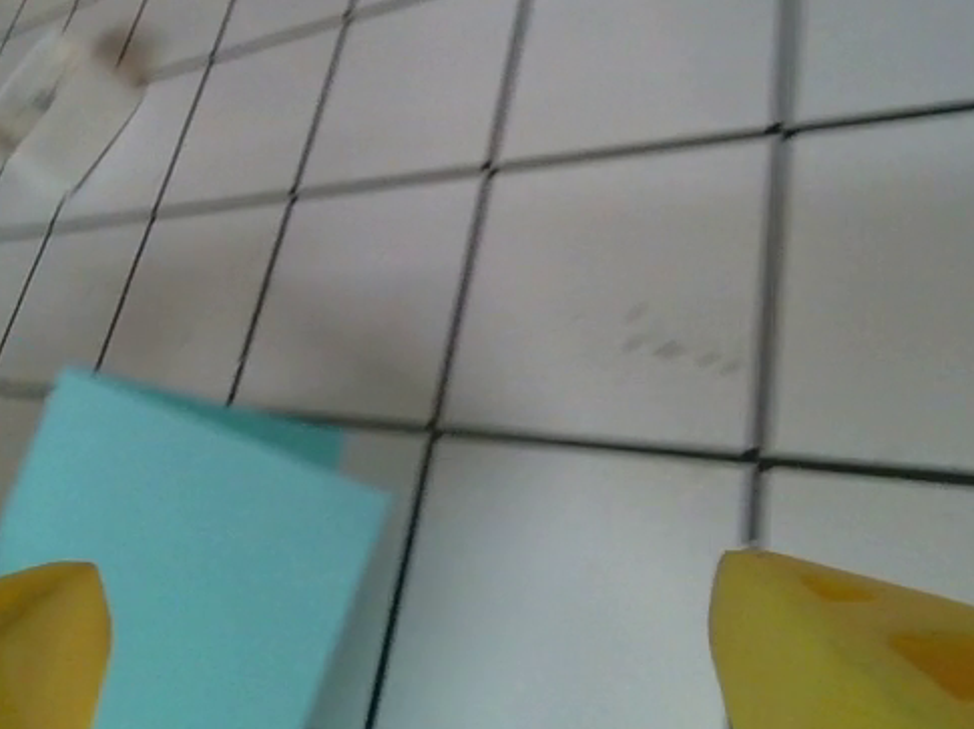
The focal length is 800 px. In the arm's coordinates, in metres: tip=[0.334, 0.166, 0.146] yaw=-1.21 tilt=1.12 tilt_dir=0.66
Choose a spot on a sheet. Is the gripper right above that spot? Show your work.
Sheet: pixel (177, 589)
Where the gripper would land: (706, 701)
Error right in the picture ≈ -0.111 m
Error up in the picture ≈ 0.029 m
Picture right, in the arm's axes = (cos(yaw), sin(yaw)) = (cos(-1.21), sin(-1.21)) = (0.353, -0.936)
Picture up, in the arm's axes = (-sin(yaw), cos(yaw)) = (0.936, 0.353)
Move = error right * picture right + error up * picture up = -0.111 * (0.353, -0.936) + 0.029 * (0.936, 0.353) = (-0.012, 0.114) m
Target = tip + move = (0.334, 0.166) + (-0.012, 0.114) = (0.322, 0.280) m
Distance to move = sqrt((-0.012)^2 + 0.114^2) = 0.115 m
Lined up (within 0.02 m)? 0.115 >= 0.02, so no
